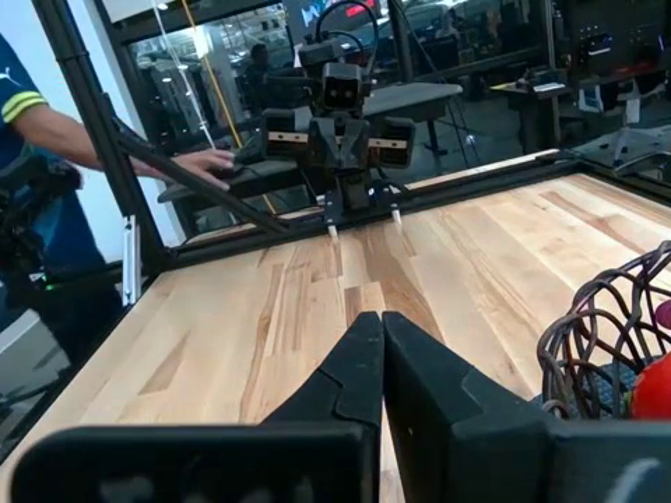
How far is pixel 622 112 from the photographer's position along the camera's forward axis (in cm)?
341.6

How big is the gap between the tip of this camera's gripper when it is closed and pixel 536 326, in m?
0.33

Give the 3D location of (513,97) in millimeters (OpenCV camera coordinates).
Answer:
(1011, -876, 2527)

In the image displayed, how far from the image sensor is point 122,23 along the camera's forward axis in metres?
3.42

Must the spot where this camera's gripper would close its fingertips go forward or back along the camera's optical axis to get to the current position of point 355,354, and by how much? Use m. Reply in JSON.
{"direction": "back", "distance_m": 0.030}

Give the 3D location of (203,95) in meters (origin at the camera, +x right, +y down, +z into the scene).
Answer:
(-1.039, -1.229, 3.563)

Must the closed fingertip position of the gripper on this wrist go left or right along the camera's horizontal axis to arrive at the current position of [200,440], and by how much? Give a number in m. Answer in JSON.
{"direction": "left", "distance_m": 0.023}

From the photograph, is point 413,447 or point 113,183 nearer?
point 413,447

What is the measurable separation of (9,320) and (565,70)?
2.93 metres

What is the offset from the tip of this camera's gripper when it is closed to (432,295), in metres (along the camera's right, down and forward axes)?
(0.093, 0.029, 0.378)

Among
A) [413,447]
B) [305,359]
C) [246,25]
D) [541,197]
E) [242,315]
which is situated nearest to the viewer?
[413,447]

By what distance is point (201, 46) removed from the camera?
344.5 cm

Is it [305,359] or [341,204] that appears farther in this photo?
[341,204]

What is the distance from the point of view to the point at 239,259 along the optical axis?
74.7 centimetres

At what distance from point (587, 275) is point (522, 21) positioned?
3.63 metres

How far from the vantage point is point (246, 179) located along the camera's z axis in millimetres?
1104

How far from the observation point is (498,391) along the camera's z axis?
0.213ft

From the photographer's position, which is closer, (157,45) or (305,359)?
(305,359)

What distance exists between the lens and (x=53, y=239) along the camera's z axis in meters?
0.88

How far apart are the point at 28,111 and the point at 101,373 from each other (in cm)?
56.8

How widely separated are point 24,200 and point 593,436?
0.94 metres

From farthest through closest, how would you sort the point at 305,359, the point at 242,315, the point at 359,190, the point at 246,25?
the point at 246,25 > the point at 359,190 > the point at 242,315 > the point at 305,359

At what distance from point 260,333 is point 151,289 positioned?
0.987 ft

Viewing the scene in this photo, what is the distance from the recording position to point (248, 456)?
3.4cm

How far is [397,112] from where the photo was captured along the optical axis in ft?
3.52

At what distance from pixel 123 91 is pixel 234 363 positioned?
361.3 cm

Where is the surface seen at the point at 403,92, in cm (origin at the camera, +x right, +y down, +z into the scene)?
(19.4, -45.3, 128.3)
